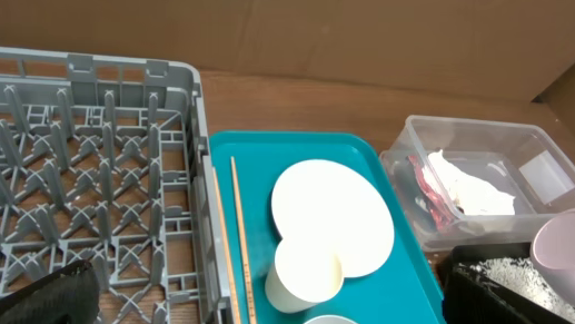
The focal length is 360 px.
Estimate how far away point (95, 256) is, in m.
0.38
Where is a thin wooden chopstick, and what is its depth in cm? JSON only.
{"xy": [235, 180], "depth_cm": 51.9}
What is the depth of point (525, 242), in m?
0.60
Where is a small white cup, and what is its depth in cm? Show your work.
Location: (305, 278)
Edges: (294, 312), (317, 241)
Apparent span = √((317 − 294)² + (312 − 241)²) = 75 px
Actual span ≈ 7.9 cm
Depth = focal length × actual span ÷ apparent span = 360 × 7.9 ÷ 75 = 37.9 cm
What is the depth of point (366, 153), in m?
0.63
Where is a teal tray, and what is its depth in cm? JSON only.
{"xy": [388, 301], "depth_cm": 47.6}
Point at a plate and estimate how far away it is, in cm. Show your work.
Location: (329, 206)
Edges: (278, 178), (391, 249)
Apparent span = √((391 − 278)² + (249 − 178)²) = 133 px
Actual span ≈ 18.9 cm
Depth = focal length × actual span ÷ apparent span = 360 × 18.9 ÷ 133 = 51.2 cm
